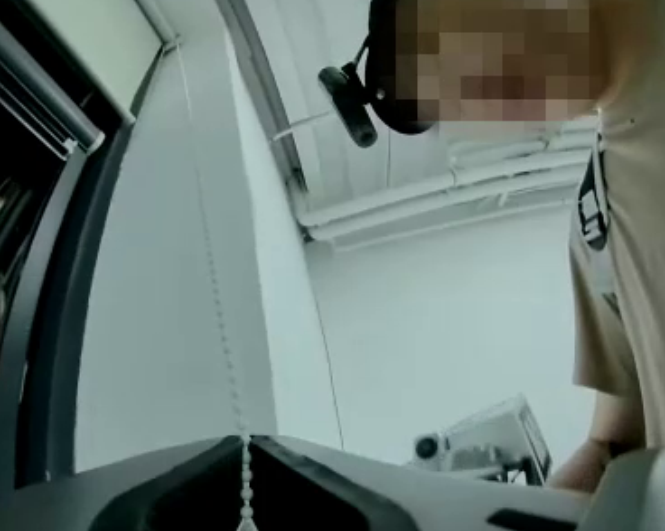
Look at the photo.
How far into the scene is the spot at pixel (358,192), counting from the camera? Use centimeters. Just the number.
222.0
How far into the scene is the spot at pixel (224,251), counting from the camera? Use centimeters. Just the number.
26.1
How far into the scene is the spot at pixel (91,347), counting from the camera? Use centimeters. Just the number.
21.7
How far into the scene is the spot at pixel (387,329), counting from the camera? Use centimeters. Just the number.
179.7
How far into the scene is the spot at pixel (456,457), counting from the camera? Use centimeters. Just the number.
15.9
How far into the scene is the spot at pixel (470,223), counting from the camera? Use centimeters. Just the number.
219.5
